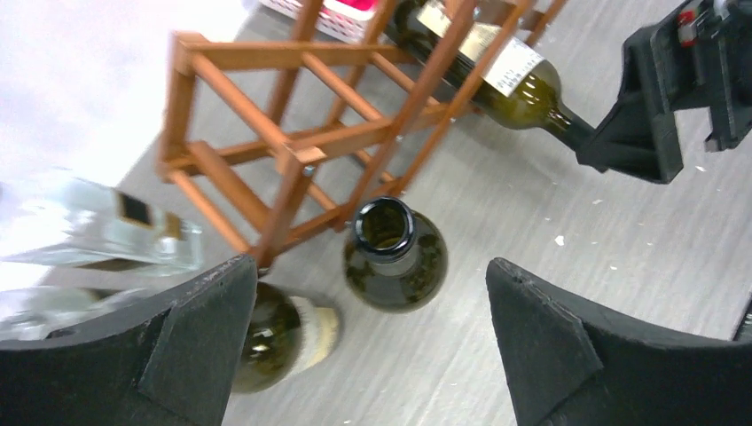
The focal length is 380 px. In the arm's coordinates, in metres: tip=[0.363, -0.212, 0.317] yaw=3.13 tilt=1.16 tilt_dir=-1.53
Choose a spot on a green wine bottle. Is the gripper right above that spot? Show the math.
Green wine bottle: pixel (518, 97)
Going straight down, the gripper lands at: (375, 268)
Gap right in the image ≈ 0.118 m
Gap up in the image ≈ 0.187 m
Image right, in the arm's axes = (cos(yaw), sin(yaw)) = (cos(3.13), sin(3.13)) = (-1.000, 0.012)
Image up, in the arm's axes = (-sin(yaw), cos(yaw)) = (-0.012, -1.000)
Move = gap right * image right + gap up * image up = 0.118 * (-1.000, 0.012) + 0.187 * (-0.012, -1.000) = (-0.120, -0.186) m
New position = tip + move = (0.363, -0.212) + (-0.120, -0.186) = (0.243, -0.398) m
Length of the move = sqrt((-0.120)^2 + (-0.186)^2) = 0.221 m
Lined up (within 0.02 m)? 0.221 >= 0.02, so no
